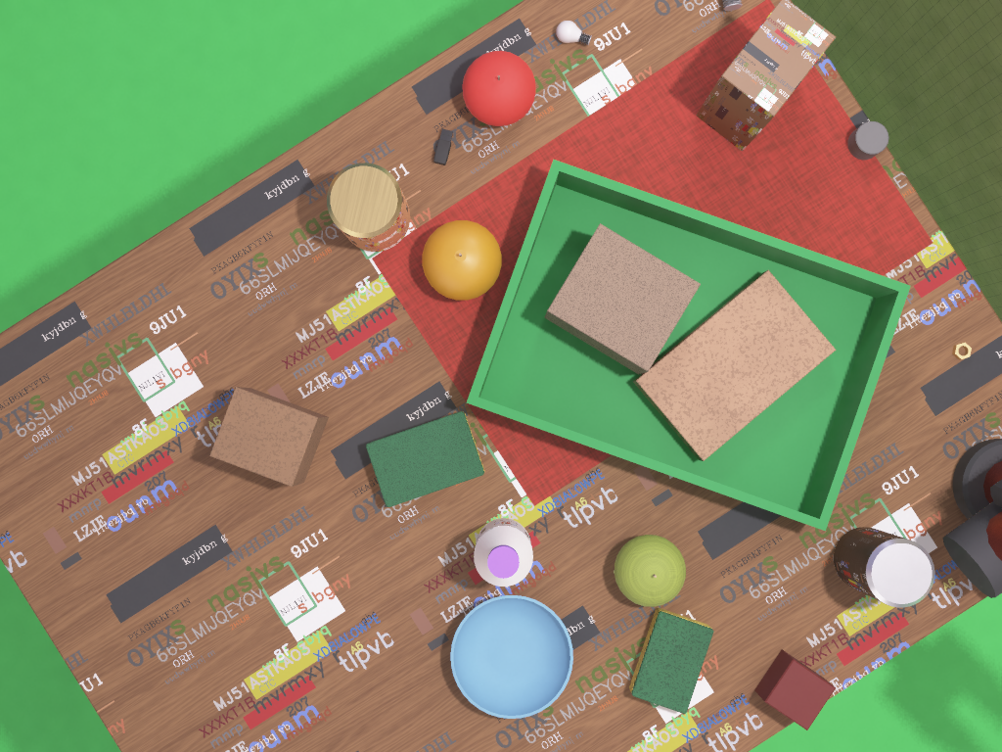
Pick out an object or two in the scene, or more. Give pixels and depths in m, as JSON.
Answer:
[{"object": "bottle", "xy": [503, 552], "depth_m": 1.122}, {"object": "bulb", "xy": [571, 33], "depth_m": 1.258}]

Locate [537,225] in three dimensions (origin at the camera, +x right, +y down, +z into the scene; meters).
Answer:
(0.037, -0.151, 1.197)

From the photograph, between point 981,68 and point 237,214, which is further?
point 981,68

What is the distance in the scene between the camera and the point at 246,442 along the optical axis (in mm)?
1192

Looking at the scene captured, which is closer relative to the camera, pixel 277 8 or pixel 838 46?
pixel 838 46

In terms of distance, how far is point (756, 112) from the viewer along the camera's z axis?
114.3cm

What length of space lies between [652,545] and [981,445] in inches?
14.38

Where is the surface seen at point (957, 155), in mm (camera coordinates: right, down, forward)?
(639, -309, 1669)

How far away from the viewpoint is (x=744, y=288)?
1263 millimetres

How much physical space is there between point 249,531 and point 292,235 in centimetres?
31.8

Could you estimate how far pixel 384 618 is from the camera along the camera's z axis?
1.26 metres

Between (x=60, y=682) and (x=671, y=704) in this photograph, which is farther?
(x=60, y=682)

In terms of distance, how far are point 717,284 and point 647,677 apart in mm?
417

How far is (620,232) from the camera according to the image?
126.9 cm

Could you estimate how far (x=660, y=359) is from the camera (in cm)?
124.4

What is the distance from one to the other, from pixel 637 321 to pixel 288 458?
14.71 inches

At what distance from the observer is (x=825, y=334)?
1265mm

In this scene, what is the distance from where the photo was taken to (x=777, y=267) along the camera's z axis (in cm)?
126.8
